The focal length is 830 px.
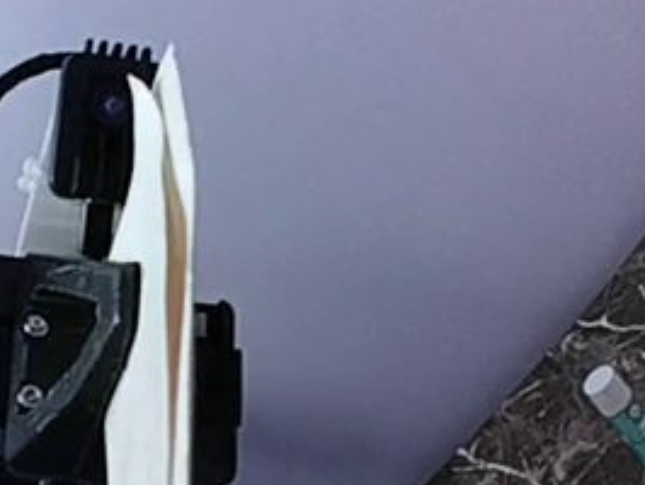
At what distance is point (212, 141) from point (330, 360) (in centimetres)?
22.5

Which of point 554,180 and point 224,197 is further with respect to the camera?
point 554,180

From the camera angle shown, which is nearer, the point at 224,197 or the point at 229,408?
the point at 229,408

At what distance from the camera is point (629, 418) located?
0.507 metres

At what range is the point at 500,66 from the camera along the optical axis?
783mm

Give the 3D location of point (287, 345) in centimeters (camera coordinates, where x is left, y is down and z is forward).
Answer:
(3.1, 9.3, 75.1)

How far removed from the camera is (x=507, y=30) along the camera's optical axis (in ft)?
2.568

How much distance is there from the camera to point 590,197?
31.94 inches

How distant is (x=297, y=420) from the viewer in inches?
29.86

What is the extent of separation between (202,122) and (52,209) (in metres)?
0.462

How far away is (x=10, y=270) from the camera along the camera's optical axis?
0.791 feet

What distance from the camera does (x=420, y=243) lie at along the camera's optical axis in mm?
773

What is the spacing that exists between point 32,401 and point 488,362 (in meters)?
0.632

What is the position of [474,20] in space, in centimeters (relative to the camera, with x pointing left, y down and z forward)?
(-14.9, -21.0, 77.4)

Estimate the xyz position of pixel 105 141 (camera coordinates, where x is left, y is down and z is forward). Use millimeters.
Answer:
(71, -33, 265)

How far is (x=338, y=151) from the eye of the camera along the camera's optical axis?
75.1 centimetres

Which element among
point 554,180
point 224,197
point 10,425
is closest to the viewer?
point 10,425

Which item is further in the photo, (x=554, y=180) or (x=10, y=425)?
(x=554, y=180)

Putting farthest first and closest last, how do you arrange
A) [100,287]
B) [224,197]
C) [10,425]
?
[224,197] > [10,425] > [100,287]

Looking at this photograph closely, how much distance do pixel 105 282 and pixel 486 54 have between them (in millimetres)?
654

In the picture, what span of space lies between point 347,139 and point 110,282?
1.912ft

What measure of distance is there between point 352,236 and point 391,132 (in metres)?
0.102

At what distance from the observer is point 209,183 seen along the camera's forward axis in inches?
28.62
